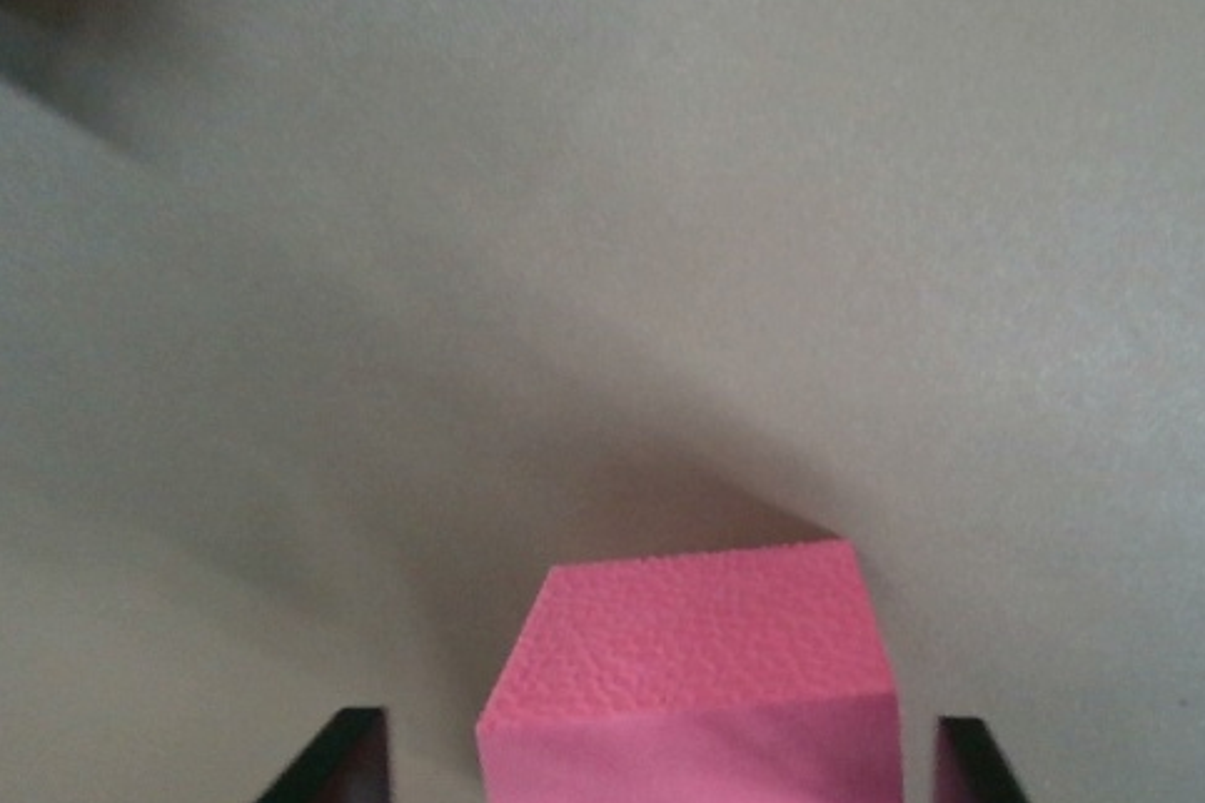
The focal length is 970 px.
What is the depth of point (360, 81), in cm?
17.2
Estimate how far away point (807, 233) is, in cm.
17.7
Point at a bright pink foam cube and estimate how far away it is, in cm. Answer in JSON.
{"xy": [692, 721], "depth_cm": 13.1}
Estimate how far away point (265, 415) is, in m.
0.185
